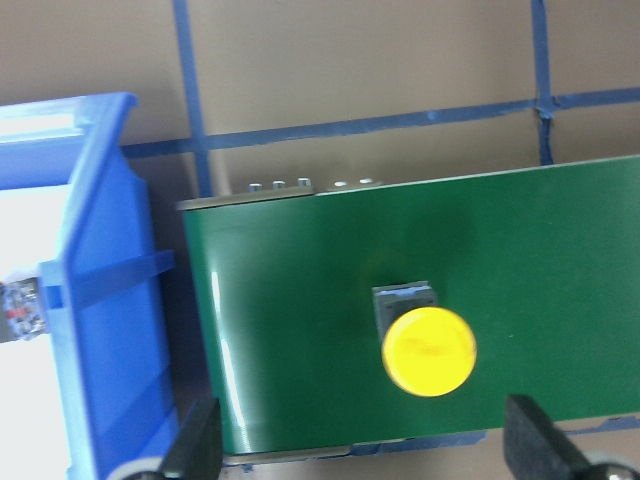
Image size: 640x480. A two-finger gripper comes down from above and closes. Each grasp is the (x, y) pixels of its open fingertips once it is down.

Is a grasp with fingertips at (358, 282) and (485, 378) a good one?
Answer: Yes

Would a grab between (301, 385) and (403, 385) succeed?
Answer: No

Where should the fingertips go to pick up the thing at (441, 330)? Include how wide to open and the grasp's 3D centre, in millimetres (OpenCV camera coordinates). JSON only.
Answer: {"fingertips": [[367, 367], [470, 302]], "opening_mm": 64, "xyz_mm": [50, 49, 243]}

